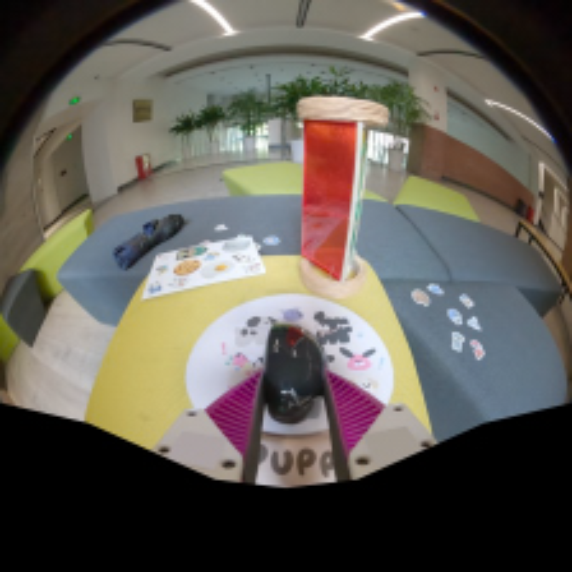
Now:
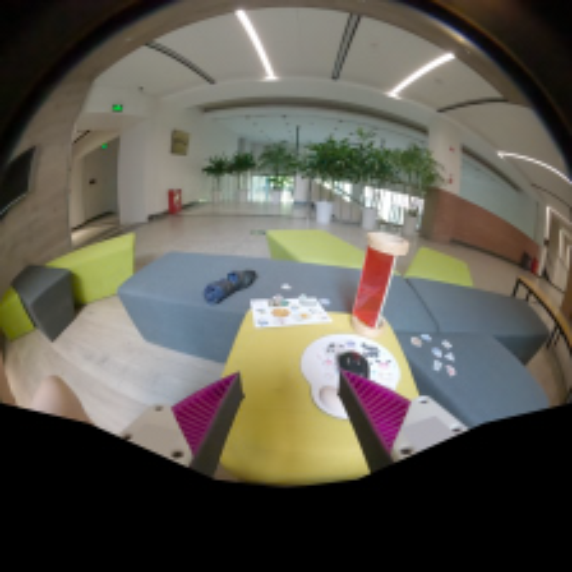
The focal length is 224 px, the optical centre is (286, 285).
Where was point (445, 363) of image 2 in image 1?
[469, 337]
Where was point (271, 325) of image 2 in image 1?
[165, 291]
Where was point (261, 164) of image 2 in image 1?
[231, 113]
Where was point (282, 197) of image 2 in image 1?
[256, 143]
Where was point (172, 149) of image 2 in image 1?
[135, 118]
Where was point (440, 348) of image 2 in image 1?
[458, 309]
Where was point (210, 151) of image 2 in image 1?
[176, 111]
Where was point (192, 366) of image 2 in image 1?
hidden
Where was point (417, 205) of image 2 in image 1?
[402, 143]
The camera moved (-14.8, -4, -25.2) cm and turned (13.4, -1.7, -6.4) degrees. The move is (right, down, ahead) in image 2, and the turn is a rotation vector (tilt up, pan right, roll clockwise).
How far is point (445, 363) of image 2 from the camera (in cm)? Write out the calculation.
Same point in image 1: (469, 337)
Lens distortion: too large to triangulate
Depth ≈ 49.1 cm
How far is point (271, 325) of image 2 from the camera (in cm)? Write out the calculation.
Same point in image 1: (165, 291)
Lens distortion: too large to triangulate
Depth ≈ 56.7 cm
